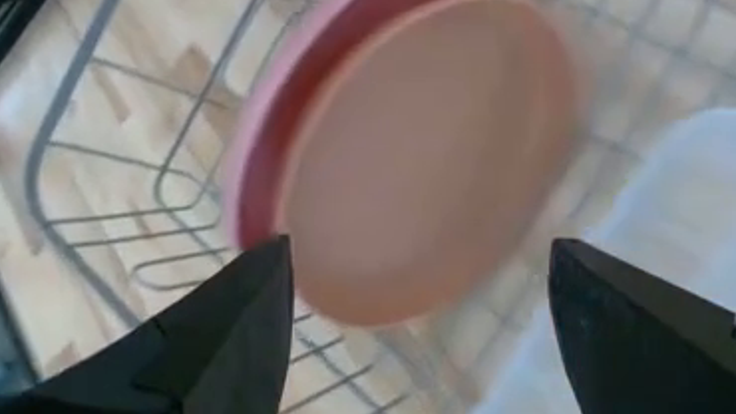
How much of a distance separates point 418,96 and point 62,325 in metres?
0.453

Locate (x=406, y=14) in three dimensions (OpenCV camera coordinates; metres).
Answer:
(0.016, -0.079, 0.262)

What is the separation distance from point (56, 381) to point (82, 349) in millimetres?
568

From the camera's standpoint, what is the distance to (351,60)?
257 mm

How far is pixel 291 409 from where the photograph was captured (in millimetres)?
461

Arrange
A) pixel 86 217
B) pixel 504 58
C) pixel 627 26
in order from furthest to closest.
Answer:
pixel 86 217
pixel 627 26
pixel 504 58

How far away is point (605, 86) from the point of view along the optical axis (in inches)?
14.88

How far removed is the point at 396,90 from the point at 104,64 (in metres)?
0.407

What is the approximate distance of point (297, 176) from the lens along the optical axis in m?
0.267

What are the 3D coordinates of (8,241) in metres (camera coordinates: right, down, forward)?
(-0.357, 0.034, 0.640)

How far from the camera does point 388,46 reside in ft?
0.859

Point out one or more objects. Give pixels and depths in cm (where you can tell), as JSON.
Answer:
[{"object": "salmon-orange plate", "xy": [448, 156]}, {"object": "pale pink plate", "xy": [289, 96], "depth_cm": 25.3}]

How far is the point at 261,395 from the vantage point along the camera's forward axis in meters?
0.086

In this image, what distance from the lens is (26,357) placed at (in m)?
0.611

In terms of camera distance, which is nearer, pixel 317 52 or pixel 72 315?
pixel 317 52

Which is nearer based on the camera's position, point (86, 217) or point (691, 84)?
point (691, 84)

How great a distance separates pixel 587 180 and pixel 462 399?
15.3 centimetres

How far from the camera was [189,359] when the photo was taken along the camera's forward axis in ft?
0.216
